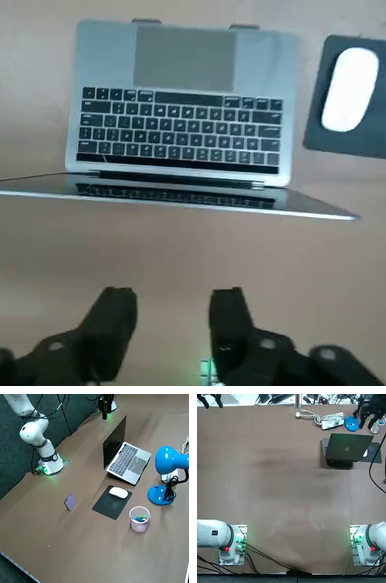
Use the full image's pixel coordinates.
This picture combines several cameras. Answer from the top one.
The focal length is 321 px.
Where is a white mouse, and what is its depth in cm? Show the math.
Location: (349, 77)
Endpoints: (339, 132), (362, 48)
Size in the image = √((362 - 339)² + (132 - 48)²) = 87 px
True size ≈ 11.9 cm
Distance from the camera = focal length × true size / size in the image = 321 × 11.9 / 87 = 43.9 cm
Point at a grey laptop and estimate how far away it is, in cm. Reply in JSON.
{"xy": [183, 115], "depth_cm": 44.4}
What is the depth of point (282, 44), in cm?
44.8
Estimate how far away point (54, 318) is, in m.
0.627
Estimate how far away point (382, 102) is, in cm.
47.8
